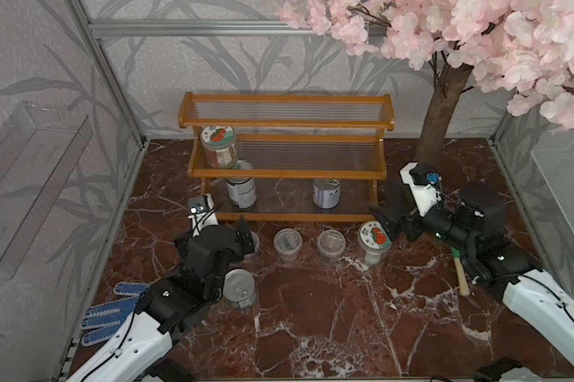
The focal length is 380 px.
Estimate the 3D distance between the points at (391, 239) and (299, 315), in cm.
31.9
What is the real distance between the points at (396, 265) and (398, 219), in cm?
32.6
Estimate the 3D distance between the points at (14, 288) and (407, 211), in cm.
78.0
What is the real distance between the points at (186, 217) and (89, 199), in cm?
25.4
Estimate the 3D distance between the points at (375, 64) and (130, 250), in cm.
83.6
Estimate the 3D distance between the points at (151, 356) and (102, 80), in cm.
82.9
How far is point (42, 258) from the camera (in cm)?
83.3
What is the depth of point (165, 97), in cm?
115.0
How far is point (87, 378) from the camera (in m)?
0.45
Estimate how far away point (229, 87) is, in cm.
112.7
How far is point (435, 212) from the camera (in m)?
0.67
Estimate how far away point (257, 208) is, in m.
1.06
